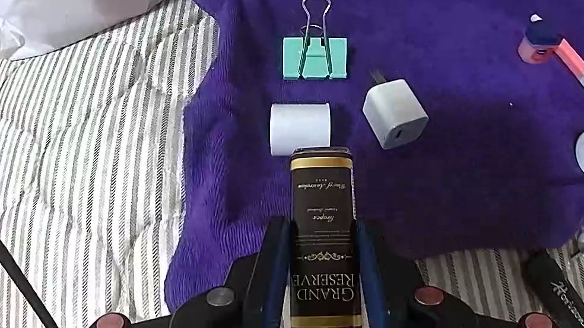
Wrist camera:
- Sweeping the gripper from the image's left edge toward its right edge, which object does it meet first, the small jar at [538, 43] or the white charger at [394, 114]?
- the white charger
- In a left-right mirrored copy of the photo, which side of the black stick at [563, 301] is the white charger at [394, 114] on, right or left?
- right
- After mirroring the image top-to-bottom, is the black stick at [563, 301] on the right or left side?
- right
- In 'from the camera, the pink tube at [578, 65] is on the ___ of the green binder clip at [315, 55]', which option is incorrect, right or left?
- left
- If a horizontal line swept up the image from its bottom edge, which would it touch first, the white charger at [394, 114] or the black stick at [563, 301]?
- the black stick
